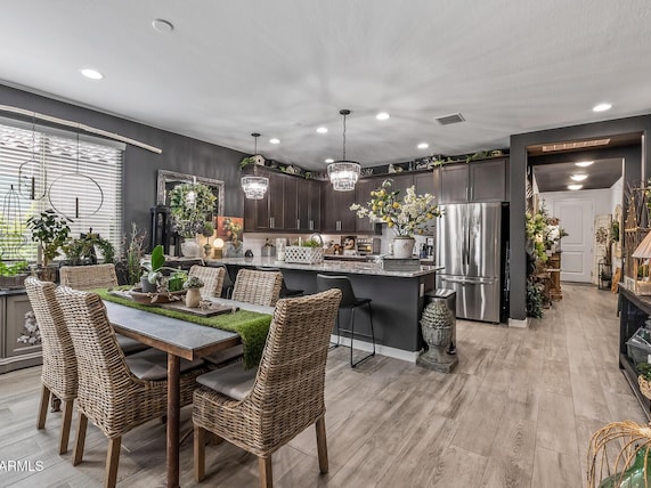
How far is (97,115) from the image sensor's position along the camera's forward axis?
405 cm

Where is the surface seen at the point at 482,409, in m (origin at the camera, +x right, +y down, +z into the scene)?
(1.16, 1.22, 2.53)

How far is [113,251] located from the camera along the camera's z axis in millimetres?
3870

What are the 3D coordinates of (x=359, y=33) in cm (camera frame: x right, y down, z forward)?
(24, -150, 245)

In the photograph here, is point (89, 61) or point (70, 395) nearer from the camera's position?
point (70, 395)

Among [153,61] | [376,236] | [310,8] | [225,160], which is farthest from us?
[376,236]

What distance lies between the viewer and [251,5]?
219 centimetres

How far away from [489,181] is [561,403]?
3563 mm

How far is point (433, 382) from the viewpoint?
3.03m

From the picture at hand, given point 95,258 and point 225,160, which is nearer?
point 95,258

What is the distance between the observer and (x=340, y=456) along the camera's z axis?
1998mm

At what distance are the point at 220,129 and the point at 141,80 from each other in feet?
4.83

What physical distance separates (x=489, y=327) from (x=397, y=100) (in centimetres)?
337

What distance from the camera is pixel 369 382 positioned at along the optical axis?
9.93 feet

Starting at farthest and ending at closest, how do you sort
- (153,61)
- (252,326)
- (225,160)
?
(225,160)
(153,61)
(252,326)

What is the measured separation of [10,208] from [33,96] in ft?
3.84

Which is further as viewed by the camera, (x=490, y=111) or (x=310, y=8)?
(x=490, y=111)

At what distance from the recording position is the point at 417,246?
6643 millimetres

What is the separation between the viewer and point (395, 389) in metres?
2.89

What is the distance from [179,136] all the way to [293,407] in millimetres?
4470

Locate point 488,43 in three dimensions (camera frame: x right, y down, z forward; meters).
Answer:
(1.21, -1.48, 2.55)

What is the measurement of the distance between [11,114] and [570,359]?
6.20 metres

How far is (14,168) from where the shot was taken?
11.4ft
